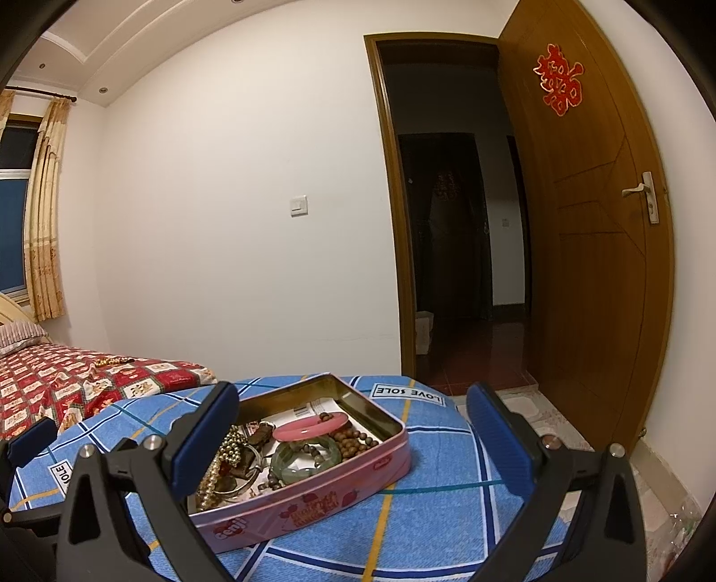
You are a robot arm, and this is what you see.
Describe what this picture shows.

An open pink tin of bracelets and beads sits on a blue plaid cover between two gripper jaws, in a white-walled bedroom with a red-quilted bed on the left and an open brown door on the right.

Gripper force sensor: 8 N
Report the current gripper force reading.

The gripper force sensor reads 8 N.

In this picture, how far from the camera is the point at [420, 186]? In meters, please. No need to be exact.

About 2.5 m

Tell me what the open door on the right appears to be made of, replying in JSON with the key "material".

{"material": "wood"}

